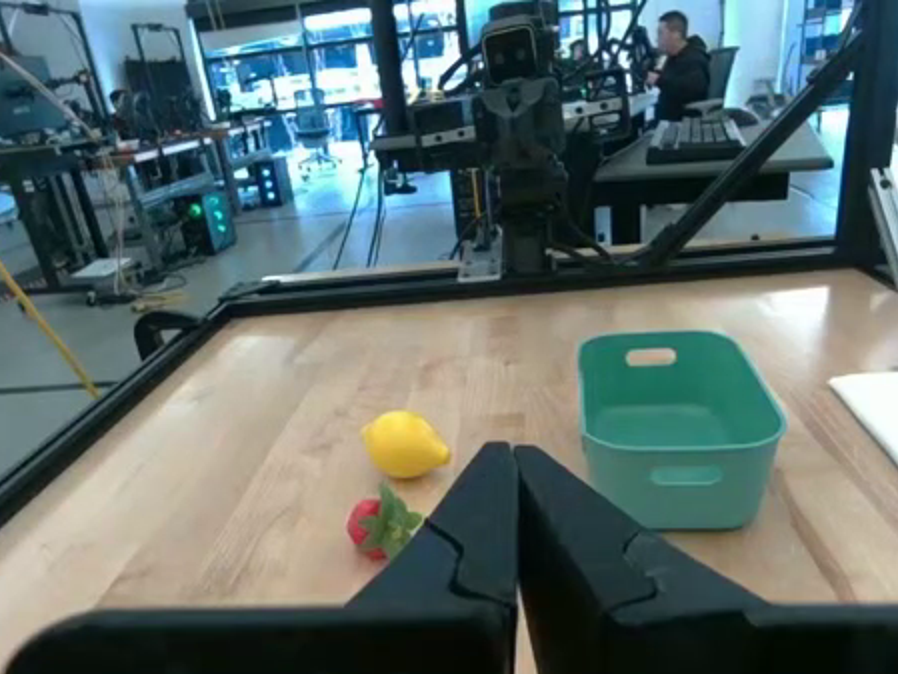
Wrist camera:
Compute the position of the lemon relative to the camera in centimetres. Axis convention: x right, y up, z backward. -3.3, -5.4, -41.0
